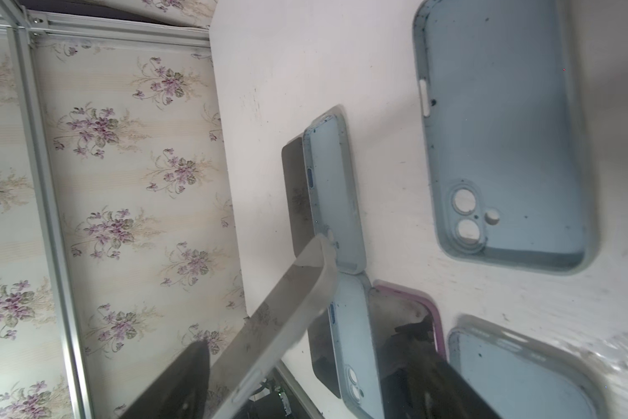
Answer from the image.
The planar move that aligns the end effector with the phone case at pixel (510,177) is 11.1 centimetres to the right and 2.8 centimetres up.
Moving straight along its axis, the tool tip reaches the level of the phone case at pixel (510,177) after 7.5 centimetres.
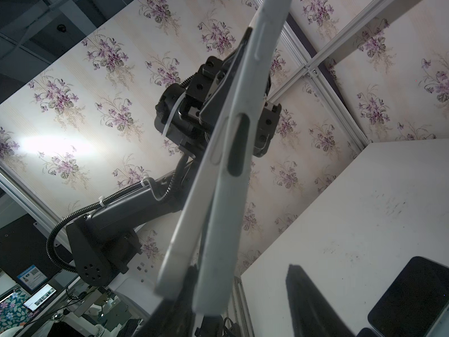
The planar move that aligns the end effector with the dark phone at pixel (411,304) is 27.6 centimetres to the right and 23.7 centimetres down.
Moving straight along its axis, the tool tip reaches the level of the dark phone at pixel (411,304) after 11.4 centimetres.
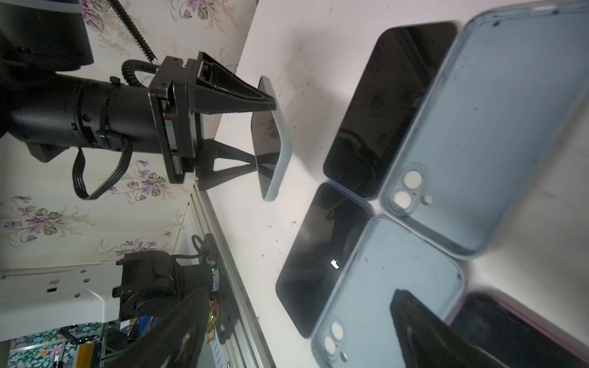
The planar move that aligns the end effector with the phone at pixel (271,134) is 2.4 centimetres to the left and 3.5 centimetres up.
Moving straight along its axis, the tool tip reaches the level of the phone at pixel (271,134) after 14.0 centimetres.
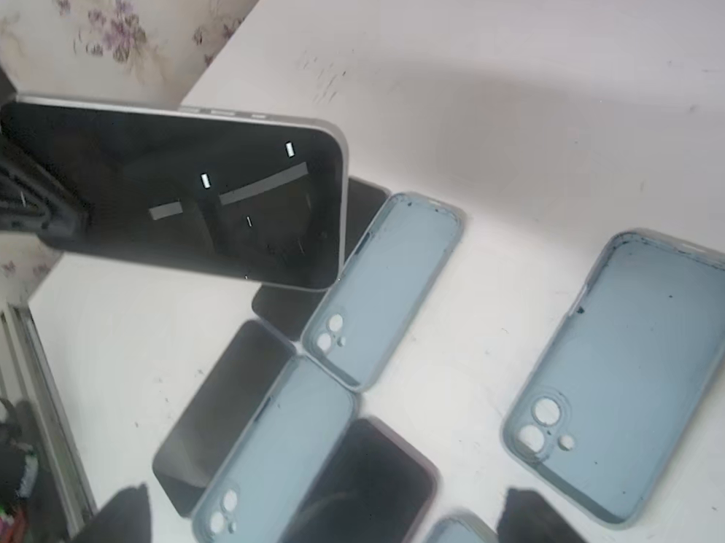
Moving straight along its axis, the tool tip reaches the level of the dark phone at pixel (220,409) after 24.9 centimetres.
